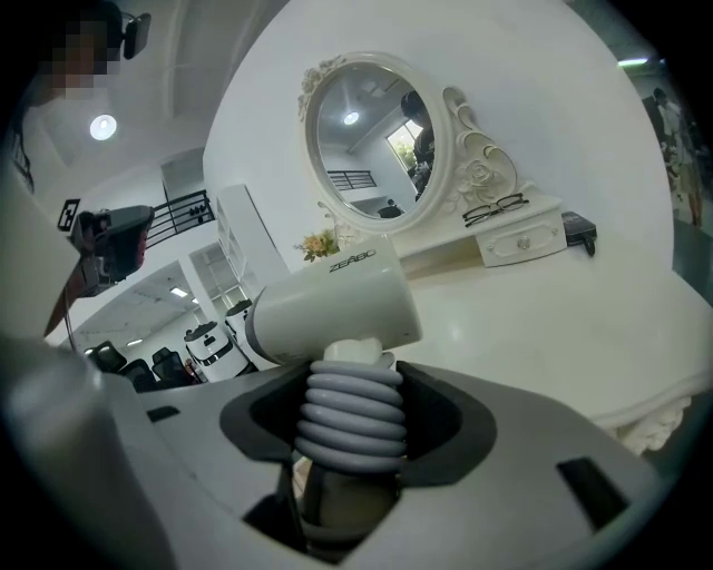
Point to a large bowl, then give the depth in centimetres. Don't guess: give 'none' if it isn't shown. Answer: none
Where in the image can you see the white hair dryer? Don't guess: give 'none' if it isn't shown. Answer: (334, 313)
